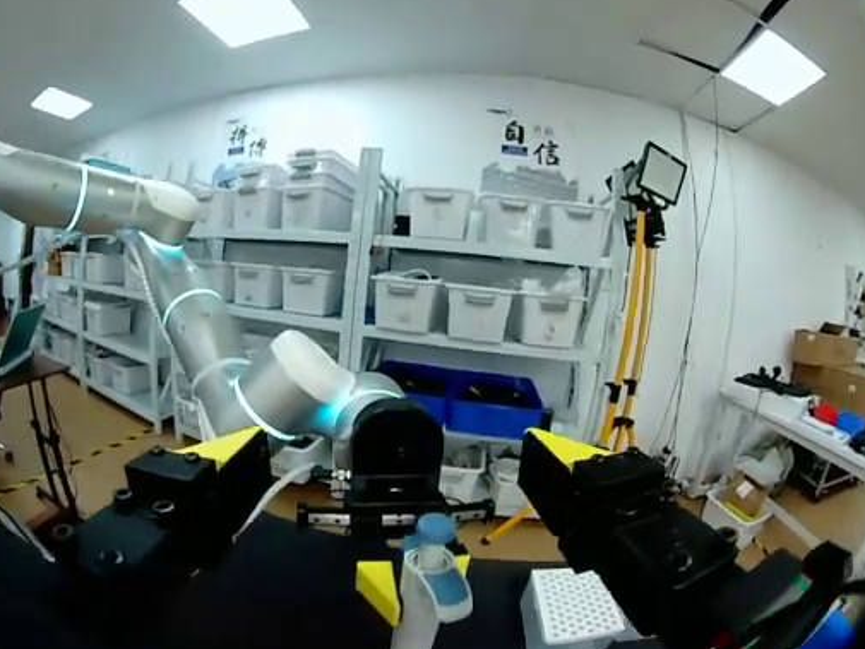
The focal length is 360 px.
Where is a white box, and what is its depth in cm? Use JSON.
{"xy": [480, 309], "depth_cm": 145.5}
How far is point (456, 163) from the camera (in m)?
2.055
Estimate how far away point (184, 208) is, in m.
0.517
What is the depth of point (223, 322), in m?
0.449
